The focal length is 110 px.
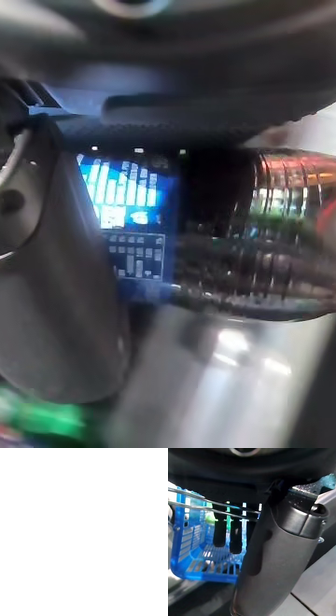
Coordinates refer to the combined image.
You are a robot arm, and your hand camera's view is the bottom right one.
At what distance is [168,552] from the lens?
0.527 metres

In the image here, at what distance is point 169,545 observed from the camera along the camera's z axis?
52.8cm

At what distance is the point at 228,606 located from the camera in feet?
1.898

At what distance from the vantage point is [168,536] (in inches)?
20.47
